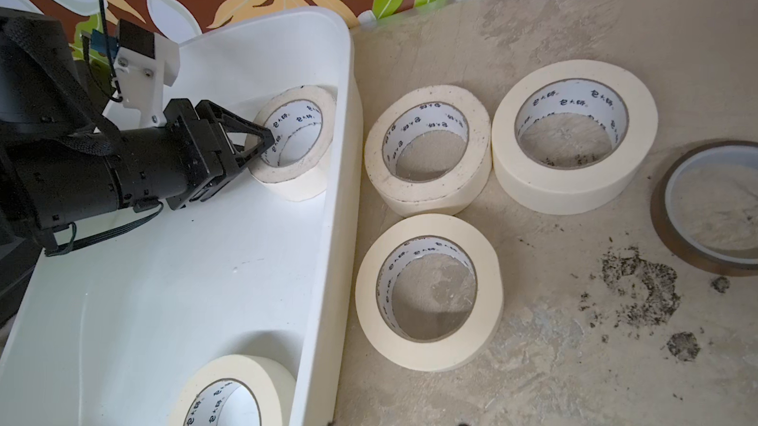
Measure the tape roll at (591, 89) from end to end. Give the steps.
Physical size ≈ 12.2 cm
Edges: (570, 60), (579, 212)
Size in pixels = sqrt((579 - 570)^2 + (212 - 60)^2) = 152 px
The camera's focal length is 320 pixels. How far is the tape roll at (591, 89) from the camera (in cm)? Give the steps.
Depth = focal length * physical size / size in pixels = 320 * 12.2 / 152 = 25.7 cm
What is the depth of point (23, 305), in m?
0.312
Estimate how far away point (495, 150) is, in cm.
27.1
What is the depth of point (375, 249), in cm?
27.6
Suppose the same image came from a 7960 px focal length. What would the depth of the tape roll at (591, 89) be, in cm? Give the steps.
Depth = focal length * physical size / size in pixels = 7960 * 12.2 / 152 = 638.9 cm
